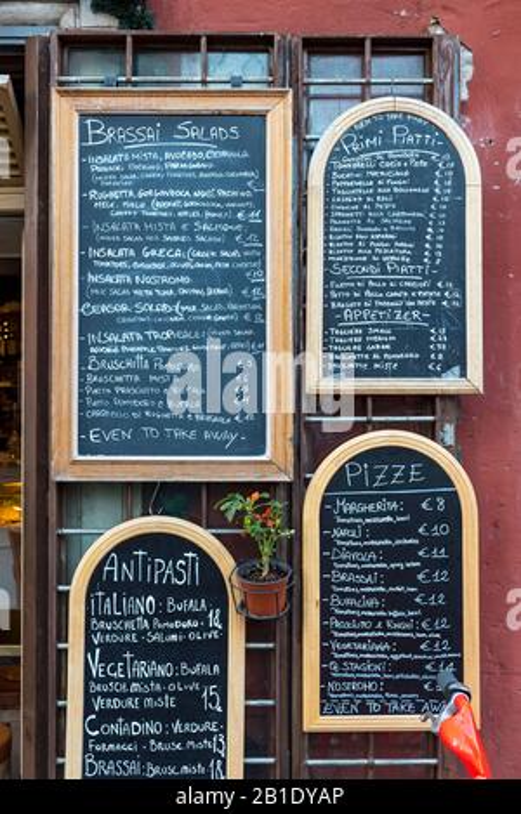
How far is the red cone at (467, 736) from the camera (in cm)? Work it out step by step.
Edges: (453, 694), (479, 779)
True size ≈ 31.4 cm
Size in the image = √((479 − 453)² + (779 − 694)²) = 89 px
Focal length ≈ 720 px
Depth = focal length × true size / size in the image = 720 × 31.4 / 89 = 254.0 cm
